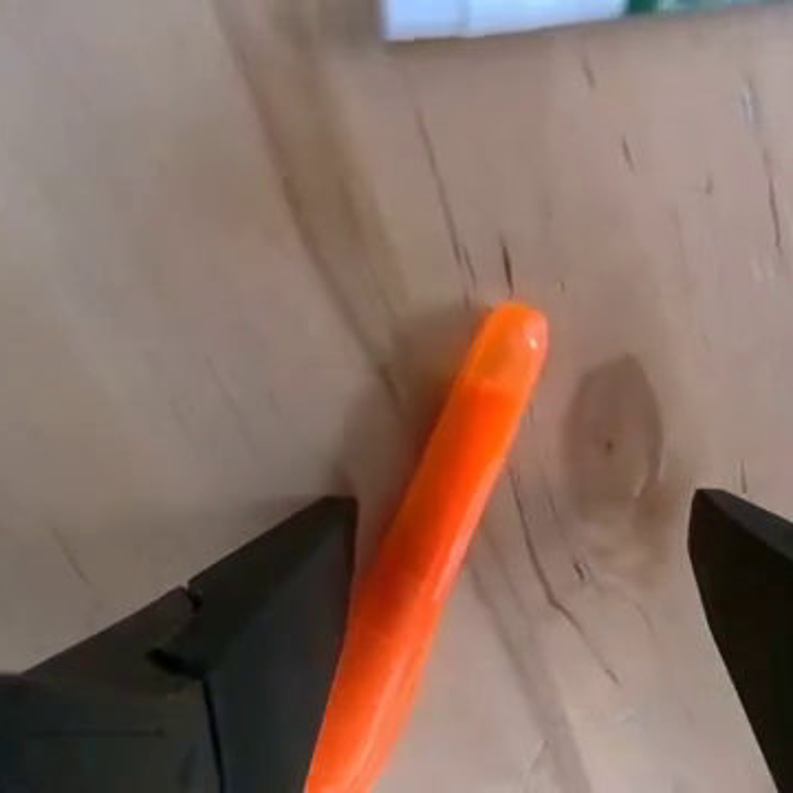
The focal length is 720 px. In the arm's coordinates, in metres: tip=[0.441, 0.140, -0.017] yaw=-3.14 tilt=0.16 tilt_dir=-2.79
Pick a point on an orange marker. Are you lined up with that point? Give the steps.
Orange marker: at (430, 529)
Spot straight below the gripper: (528, 522)
Gap right in the picture ≈ -0.017 m
Gap up in the picture ≈ 0.010 m
Picture right, in the arm's axes = (cos(yaw), sin(yaw)) = (cos(-3.14), sin(-3.14)) = (-1.000, -0.002)
Picture up, in the arm's axes = (-sin(yaw), cos(yaw)) = (0.002, -1.000)
Move = gap right × picture right + gap up × picture up = -0.017 × (-1.000, -0.002) + 0.010 × (0.002, -1.000) = (0.017, -0.010) m
New position = tip + move = (0.441, 0.140) + (0.017, -0.010) = (0.458, 0.130) m
Length of the move = √(0.017² + (-0.010)²) = 0.01972 m
Lined up (within 0.02 m)? 0.01972 < 0.02, so yes
